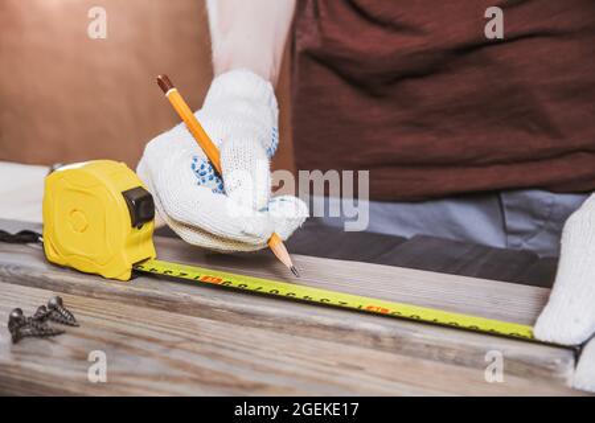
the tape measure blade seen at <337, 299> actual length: 24.2 centimetres.
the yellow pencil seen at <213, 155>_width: 0.6 centimetres.
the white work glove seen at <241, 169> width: 10.8 centimetres.
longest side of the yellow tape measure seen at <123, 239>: 31.7 centimetres.
